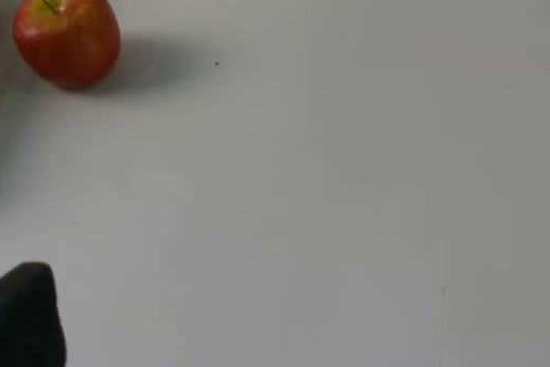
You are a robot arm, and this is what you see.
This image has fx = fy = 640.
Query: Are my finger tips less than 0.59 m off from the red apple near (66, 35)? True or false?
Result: True
